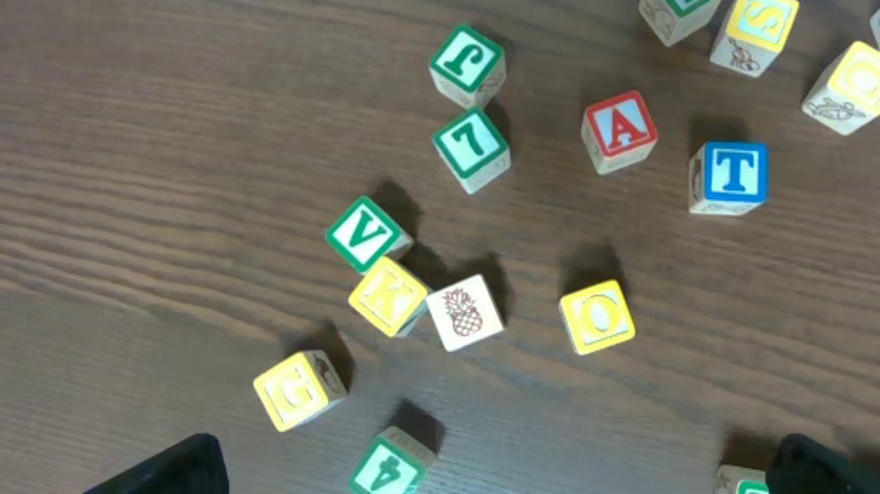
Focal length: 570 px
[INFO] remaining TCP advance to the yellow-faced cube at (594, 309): 16.8 cm.
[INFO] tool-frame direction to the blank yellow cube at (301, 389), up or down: Down.
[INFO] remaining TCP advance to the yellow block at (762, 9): 24.6 cm.
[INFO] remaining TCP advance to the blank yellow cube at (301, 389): 15.5 cm.
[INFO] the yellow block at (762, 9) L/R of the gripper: Right.
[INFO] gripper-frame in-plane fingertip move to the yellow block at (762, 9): Right: 13.9 cm; up: 6.6 cm.
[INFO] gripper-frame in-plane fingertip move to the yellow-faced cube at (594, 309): Right: 5.0 cm; down: 6.6 cm.
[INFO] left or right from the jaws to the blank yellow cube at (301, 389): Left.
